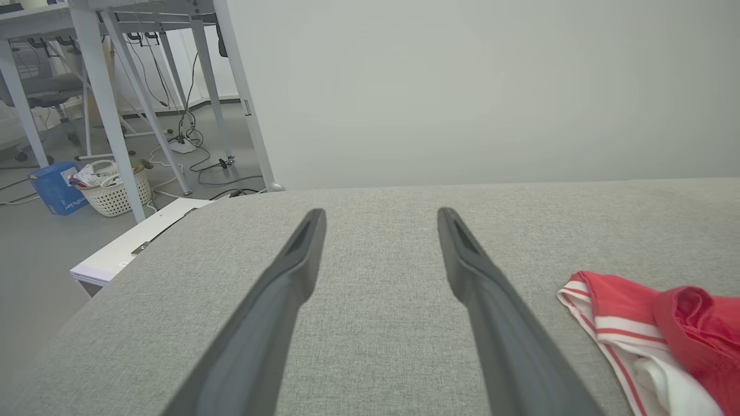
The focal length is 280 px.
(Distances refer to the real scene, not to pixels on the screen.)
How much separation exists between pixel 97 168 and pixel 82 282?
953 mm

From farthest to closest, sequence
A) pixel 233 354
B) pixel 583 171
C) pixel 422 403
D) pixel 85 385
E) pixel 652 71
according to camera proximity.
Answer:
pixel 583 171 → pixel 652 71 → pixel 85 385 → pixel 422 403 → pixel 233 354

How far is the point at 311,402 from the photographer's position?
18.5 centimetres

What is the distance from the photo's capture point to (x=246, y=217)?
0.394m

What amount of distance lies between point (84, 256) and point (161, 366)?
4.002ft

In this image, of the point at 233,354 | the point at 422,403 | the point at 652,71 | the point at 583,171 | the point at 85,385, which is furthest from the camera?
the point at 583,171

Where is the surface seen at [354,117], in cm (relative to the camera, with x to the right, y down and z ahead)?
(-3.6, -17.9, 61.9)

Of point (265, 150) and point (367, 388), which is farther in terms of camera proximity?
point (265, 150)

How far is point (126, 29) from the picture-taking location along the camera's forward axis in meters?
1.149

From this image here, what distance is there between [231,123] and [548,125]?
7.746ft

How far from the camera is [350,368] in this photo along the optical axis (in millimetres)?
200

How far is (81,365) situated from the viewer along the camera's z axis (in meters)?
0.221

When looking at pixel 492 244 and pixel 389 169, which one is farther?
pixel 389 169

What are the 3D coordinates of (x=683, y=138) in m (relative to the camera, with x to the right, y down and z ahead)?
(0.651, -0.125, 0.555)

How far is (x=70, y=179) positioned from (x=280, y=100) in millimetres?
1174

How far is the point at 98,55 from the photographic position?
77.9 centimetres

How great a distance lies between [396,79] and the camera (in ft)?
1.860

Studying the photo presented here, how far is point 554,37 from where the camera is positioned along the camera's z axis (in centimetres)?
49.4

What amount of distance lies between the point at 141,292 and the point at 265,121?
0.461m

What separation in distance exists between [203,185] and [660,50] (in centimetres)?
162.6

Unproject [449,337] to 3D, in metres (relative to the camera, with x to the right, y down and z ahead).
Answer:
(0.060, 0.106, 0.212)

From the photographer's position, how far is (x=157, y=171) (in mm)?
1520

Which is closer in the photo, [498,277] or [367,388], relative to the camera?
[498,277]
